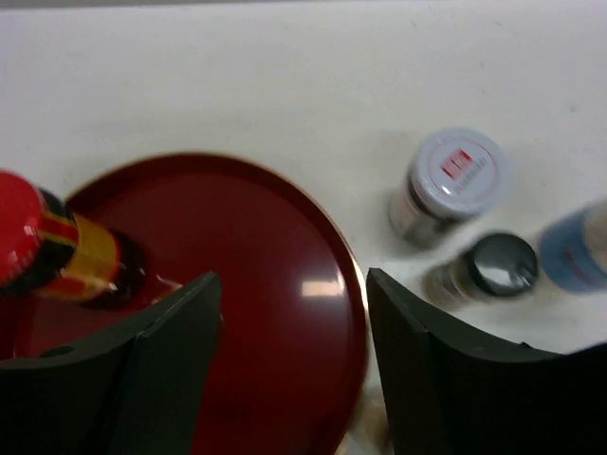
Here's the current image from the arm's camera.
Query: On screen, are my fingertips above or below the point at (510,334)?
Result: above
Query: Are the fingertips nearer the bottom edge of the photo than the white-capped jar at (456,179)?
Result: yes
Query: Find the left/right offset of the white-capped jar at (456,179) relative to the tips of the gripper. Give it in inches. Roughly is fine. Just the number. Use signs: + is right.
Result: +4
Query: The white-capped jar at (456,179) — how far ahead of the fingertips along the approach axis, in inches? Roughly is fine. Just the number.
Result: 4
